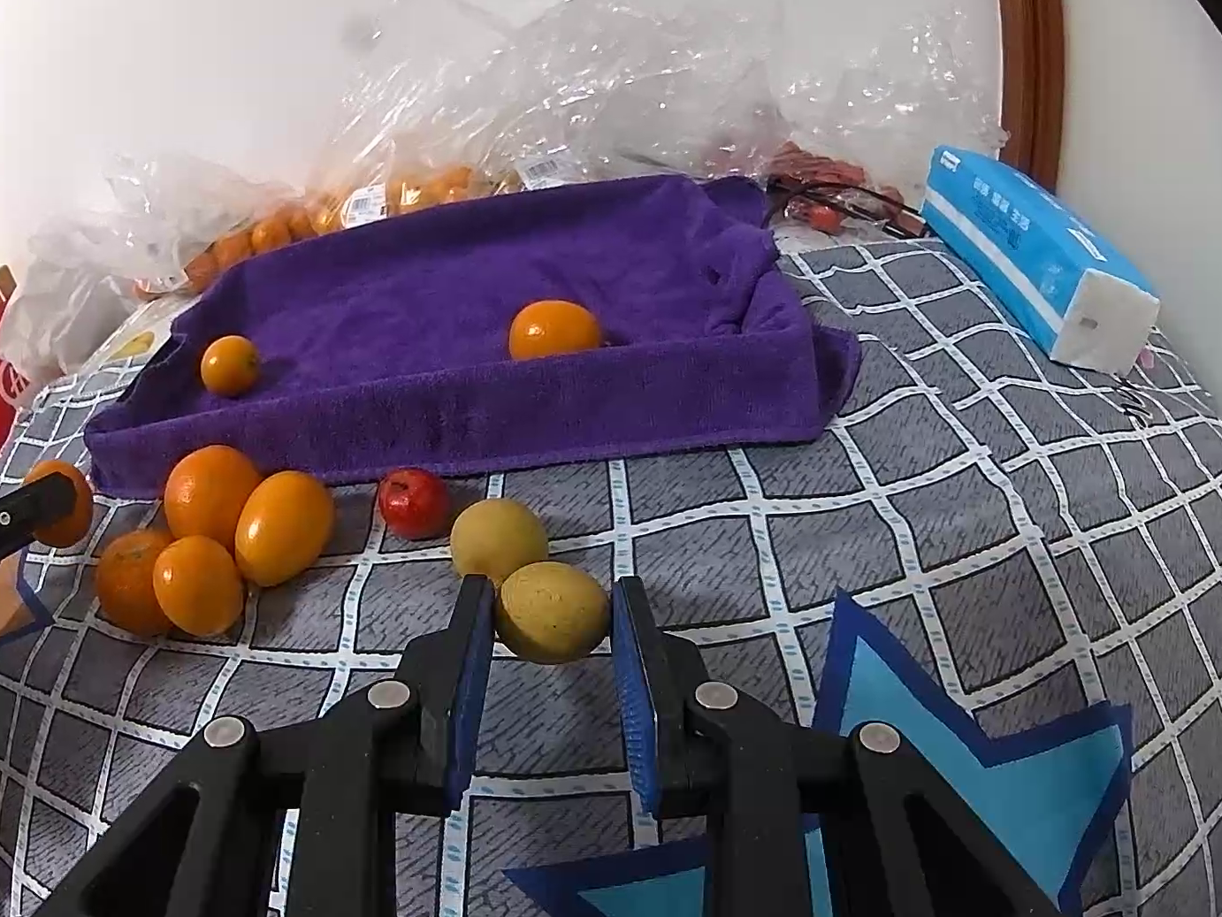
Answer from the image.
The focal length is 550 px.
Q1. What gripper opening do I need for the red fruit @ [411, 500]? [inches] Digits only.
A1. 0.9

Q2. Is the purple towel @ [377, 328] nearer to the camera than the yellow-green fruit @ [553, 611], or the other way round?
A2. yellow-green fruit

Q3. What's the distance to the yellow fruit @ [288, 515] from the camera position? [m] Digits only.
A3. 0.161

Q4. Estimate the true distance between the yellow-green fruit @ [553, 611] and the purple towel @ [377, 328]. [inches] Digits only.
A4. 8.8

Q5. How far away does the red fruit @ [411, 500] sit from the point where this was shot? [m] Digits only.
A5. 0.169

